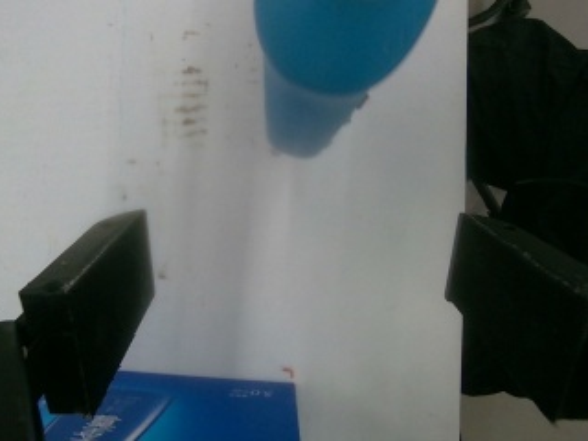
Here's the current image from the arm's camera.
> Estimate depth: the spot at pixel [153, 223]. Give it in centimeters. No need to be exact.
Around 34 centimeters.
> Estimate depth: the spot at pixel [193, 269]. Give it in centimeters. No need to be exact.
Around 34 centimeters.
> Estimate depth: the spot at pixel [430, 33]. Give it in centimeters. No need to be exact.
Around 35 centimeters.
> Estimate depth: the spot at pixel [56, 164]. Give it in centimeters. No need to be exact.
Around 34 centimeters.
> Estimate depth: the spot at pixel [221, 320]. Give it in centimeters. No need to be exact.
Around 34 centimeters.
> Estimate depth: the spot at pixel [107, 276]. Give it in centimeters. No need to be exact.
Around 8 centimeters.
